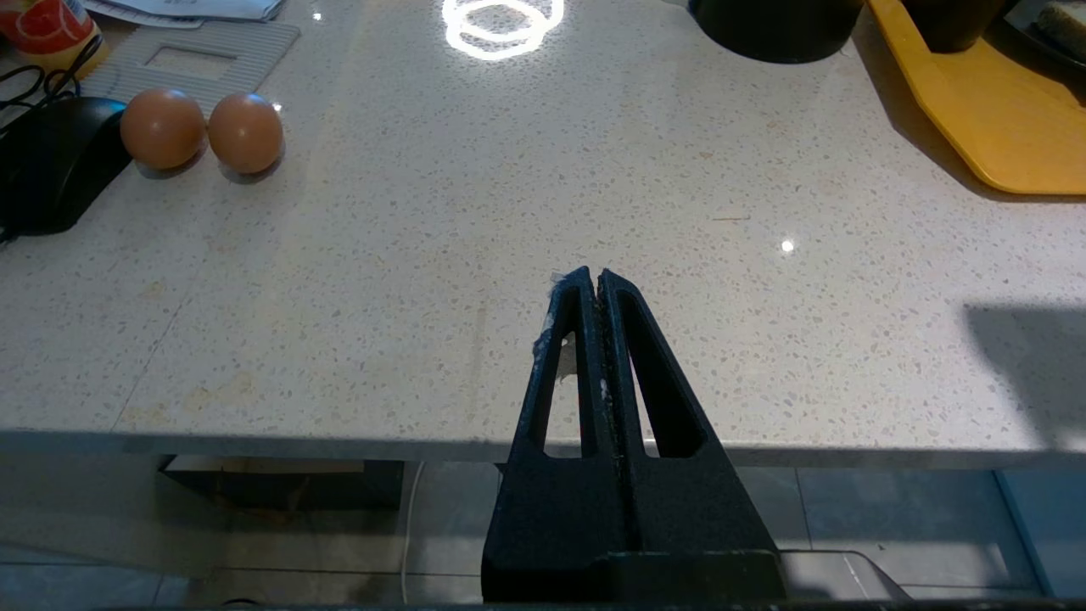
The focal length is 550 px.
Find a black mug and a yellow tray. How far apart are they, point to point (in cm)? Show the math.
Black mug: at (775, 30), depth ≈ 43.1 cm
Yellow tray: at (1004, 109), depth ≈ 42.1 cm
Gap across the image ≈ 18.6 cm
Depth gap = 43.1 - 42.1 = 1.0 cm
Straight-line distance = sqrt(gap across the image^2 + depth gap^2) = sqrt(18.6^2 + 1.0^2) = 18.6 cm
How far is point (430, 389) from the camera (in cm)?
29.6
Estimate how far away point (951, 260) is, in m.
0.343
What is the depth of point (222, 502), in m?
1.022
